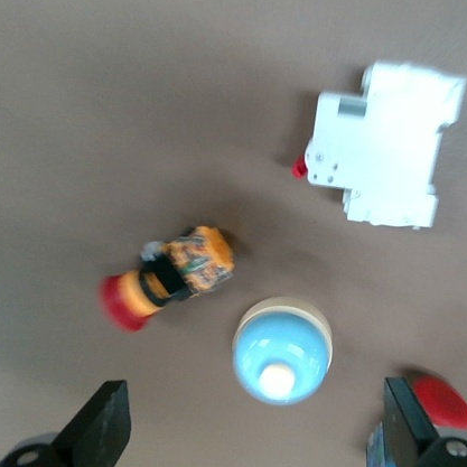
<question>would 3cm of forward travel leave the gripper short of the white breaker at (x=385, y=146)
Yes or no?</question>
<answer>yes</answer>
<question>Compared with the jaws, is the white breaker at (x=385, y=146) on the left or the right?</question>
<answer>right</answer>
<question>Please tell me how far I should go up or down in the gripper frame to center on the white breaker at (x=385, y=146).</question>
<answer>up by 9.3cm</answer>
